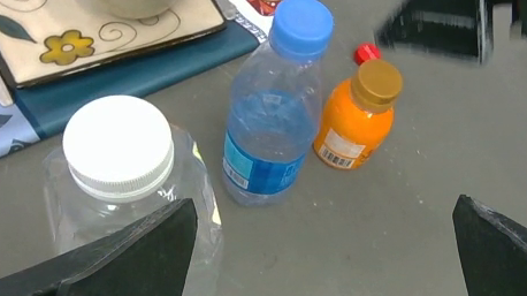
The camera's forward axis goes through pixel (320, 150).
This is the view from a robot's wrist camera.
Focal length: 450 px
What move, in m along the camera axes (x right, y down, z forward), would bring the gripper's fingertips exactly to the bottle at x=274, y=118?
(-0.030, -0.039, 0.133)
